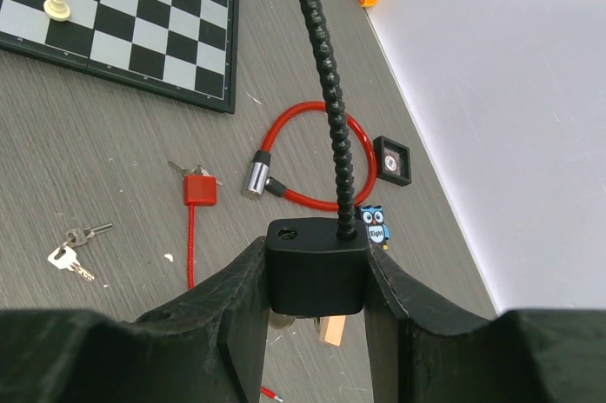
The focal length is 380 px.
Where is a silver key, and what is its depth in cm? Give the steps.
Pixel: (63, 258)
Edge pixels: (54, 251), (94, 278)
Span in the image = sqrt((94 - 54)**2 + (278 - 251)**2) = 48 px
Physical span ~ 4.1 cm
Depth = focal length * physical span / span in the image = 380 * 4.1 / 48 = 32.5 cm
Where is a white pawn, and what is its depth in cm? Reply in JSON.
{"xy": [61, 15], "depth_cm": 36.6}
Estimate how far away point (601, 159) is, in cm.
55.6
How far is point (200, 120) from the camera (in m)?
0.45
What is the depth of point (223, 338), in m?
0.07
